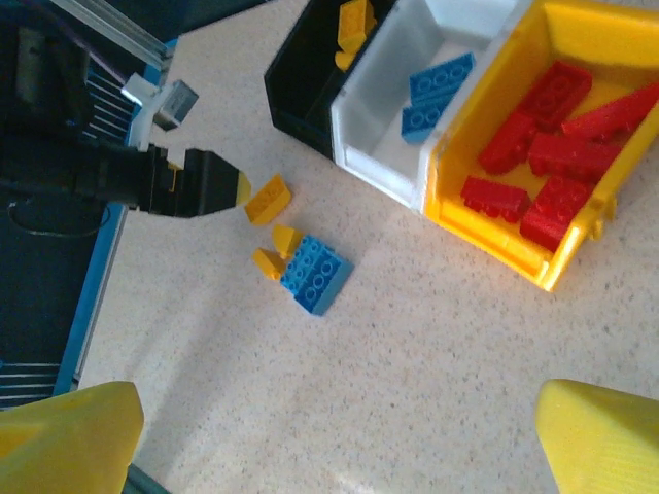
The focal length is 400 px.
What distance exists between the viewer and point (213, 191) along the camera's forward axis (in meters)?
0.36

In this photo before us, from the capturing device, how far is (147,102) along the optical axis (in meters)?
0.38

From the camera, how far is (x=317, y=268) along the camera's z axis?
0.42 m

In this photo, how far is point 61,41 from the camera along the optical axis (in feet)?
0.99

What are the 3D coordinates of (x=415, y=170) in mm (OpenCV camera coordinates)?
(84, -81, 402)

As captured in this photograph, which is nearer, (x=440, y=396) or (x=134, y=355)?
(x=440, y=396)

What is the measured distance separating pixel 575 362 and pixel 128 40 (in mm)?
890

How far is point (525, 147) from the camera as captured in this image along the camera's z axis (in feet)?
1.07

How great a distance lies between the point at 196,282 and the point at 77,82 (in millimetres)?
301

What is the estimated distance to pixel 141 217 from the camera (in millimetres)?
680

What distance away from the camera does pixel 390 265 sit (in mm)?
398

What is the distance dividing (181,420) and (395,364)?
30.8cm

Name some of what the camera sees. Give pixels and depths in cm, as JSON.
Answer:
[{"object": "yellow bin", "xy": [495, 241], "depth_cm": 31.1}]

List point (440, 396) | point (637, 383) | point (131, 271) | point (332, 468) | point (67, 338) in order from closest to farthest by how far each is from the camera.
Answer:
point (637, 383) < point (440, 396) < point (332, 468) < point (131, 271) < point (67, 338)

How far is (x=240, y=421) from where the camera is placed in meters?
0.46

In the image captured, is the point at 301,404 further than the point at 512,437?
Yes

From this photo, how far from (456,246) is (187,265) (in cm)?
38.6

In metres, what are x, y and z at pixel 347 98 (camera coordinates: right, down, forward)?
(0.015, -0.143, 0.376)
